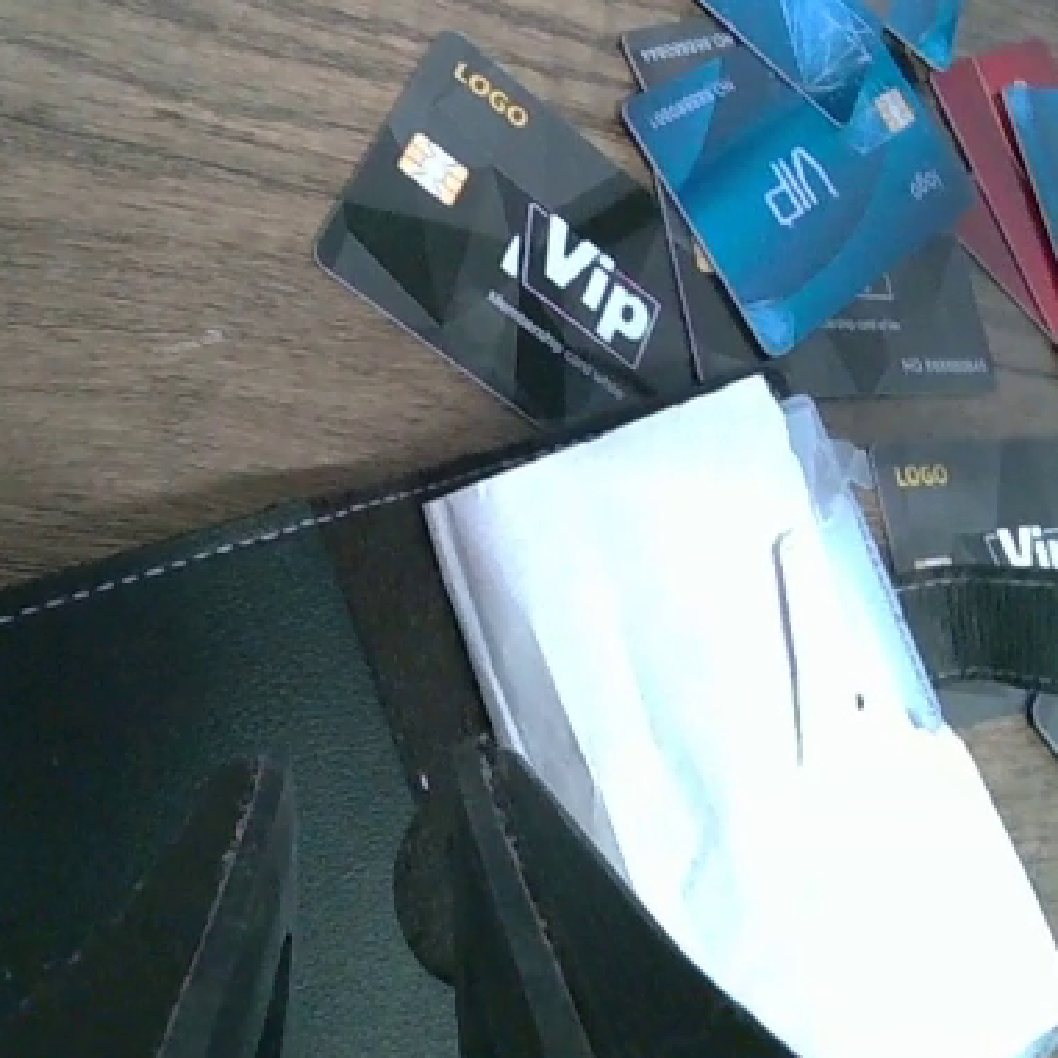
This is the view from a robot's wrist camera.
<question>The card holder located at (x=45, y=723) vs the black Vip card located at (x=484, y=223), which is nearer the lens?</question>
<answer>card holder</answer>
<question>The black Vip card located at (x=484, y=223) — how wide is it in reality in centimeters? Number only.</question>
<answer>6.8</answer>
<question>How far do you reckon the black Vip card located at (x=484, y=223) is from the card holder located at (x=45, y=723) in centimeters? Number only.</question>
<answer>10.2</answer>
